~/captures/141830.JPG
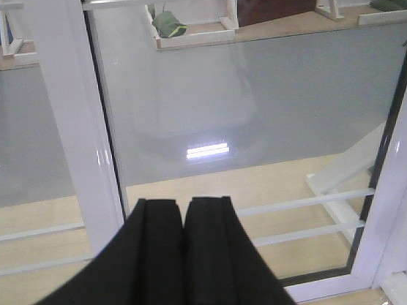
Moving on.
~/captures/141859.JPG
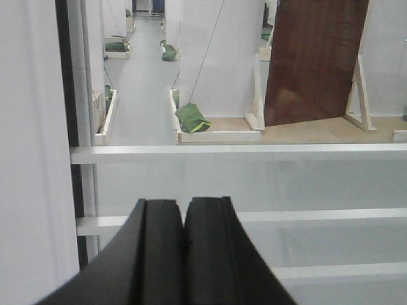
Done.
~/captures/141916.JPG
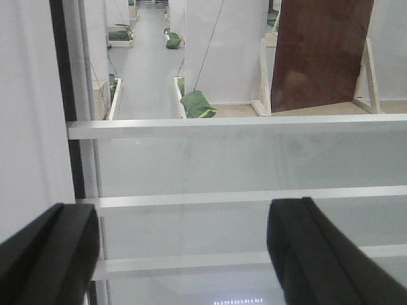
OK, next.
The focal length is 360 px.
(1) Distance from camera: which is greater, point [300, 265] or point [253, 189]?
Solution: point [253, 189]
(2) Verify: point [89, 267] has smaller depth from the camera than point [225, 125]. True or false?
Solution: true
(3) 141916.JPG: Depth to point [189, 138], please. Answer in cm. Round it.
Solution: 29 cm
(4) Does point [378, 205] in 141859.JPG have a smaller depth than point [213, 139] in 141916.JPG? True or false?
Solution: false
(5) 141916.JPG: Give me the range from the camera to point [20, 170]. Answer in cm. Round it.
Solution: 26 cm
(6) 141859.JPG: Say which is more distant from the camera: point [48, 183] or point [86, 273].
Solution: point [48, 183]
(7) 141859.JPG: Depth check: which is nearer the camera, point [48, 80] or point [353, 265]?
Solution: point [48, 80]
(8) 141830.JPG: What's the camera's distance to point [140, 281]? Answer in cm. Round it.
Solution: 8 cm
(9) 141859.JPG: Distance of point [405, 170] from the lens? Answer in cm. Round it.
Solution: 34 cm
